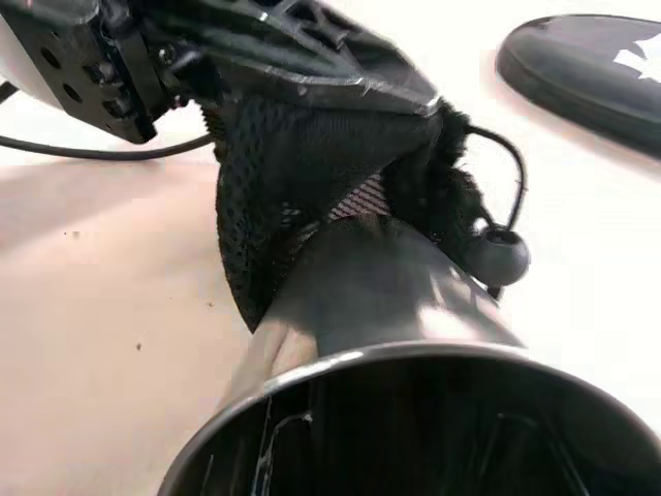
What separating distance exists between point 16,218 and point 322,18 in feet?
0.730

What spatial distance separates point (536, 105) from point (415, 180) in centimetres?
26.6

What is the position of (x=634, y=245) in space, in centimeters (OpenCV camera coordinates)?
(17.1, 0.0, 22.4)

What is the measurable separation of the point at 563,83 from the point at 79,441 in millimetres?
370

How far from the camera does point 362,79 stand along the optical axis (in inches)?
3.27

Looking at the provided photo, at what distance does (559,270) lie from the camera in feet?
0.691

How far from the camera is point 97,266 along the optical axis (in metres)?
0.204

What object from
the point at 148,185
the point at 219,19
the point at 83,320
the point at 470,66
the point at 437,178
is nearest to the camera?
the point at 219,19

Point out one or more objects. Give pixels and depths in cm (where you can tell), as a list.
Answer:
- black drawstring pouch [300,176]
- metal cup [382,301]: 5.3 cm

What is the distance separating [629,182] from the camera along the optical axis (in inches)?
10.35

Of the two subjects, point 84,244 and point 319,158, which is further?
point 84,244

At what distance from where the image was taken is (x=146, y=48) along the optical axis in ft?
0.343

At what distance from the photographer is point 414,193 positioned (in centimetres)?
12.6

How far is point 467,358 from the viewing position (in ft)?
0.223

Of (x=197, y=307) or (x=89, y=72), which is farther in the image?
(x=197, y=307)

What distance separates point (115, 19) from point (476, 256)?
0.114 metres

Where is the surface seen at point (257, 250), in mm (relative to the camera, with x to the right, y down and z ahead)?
(-17, 1, 99)

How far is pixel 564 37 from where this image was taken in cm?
33.8
